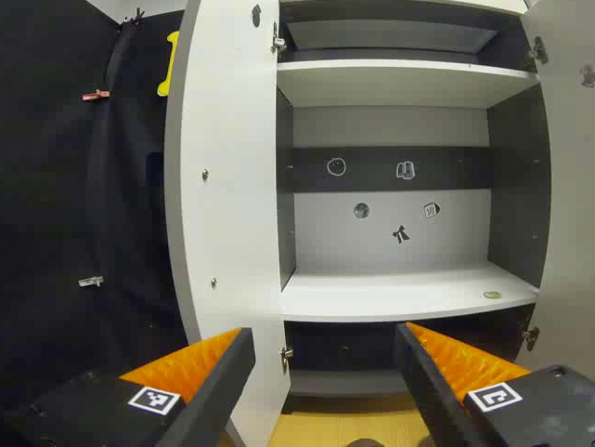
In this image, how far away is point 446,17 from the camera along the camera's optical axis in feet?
1.368

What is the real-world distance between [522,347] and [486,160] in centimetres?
51.8

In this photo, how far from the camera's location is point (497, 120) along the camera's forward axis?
0.557 metres

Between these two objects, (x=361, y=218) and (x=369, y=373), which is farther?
(x=361, y=218)

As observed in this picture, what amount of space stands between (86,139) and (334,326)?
1.000 m

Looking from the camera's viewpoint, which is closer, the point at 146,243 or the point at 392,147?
the point at 392,147

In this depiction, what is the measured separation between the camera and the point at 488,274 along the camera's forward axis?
54.2 cm

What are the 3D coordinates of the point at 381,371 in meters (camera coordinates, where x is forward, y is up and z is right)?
(0.517, -0.346, 0.160)

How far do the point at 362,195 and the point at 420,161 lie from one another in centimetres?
17.1

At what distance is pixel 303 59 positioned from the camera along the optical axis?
645 millimetres

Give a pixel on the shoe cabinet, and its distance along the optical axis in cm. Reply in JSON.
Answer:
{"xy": [393, 75], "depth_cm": 44.4}

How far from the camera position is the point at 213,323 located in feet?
0.776

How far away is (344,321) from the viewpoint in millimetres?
452

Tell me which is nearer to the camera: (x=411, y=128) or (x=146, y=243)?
(x=411, y=128)

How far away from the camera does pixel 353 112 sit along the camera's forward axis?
0.659 metres

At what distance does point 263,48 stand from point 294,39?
13.07 inches

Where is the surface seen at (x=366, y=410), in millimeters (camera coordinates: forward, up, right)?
(518, -472, 134)

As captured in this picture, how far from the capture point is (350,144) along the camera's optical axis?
2.202 feet
